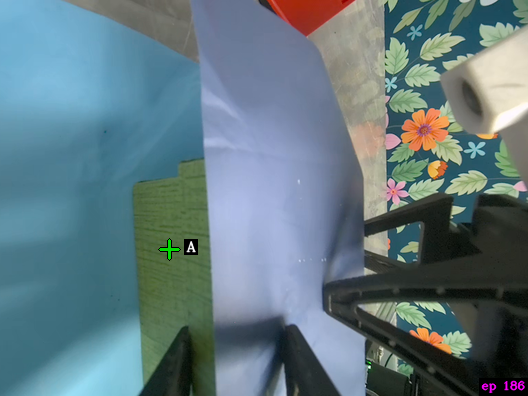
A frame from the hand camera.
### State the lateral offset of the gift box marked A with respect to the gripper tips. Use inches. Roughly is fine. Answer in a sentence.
The side-to-side move that centers the gripper on the gift box marked A is 1 in to the left.

